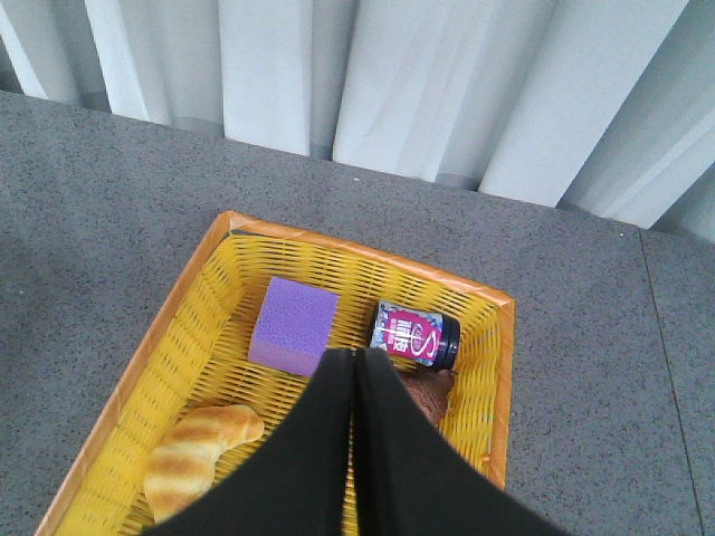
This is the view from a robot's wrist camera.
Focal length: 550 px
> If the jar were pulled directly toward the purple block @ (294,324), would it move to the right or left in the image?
left
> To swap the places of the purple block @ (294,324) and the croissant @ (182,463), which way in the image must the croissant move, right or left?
right
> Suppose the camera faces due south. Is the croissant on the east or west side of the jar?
east
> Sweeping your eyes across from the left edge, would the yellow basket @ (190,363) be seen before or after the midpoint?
before
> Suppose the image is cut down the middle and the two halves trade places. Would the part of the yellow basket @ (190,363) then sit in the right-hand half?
yes
